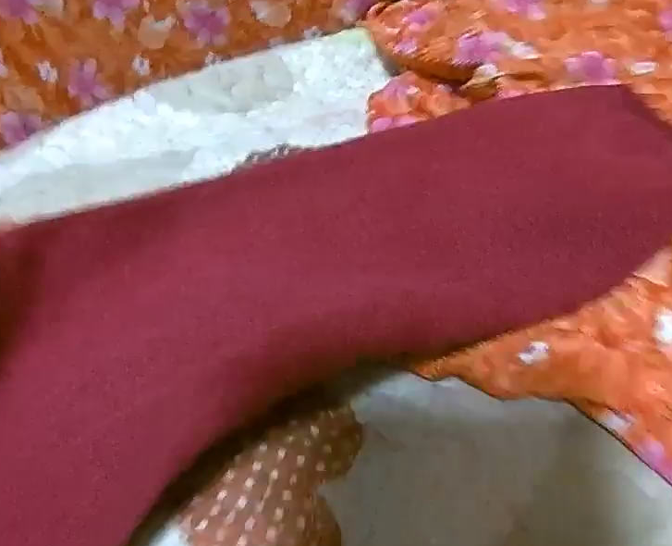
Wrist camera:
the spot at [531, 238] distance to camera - 15 cm
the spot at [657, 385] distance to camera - 12 cm
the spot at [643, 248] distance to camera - 15 cm
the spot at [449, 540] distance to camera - 11 cm
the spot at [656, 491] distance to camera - 11 cm
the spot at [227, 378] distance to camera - 13 cm
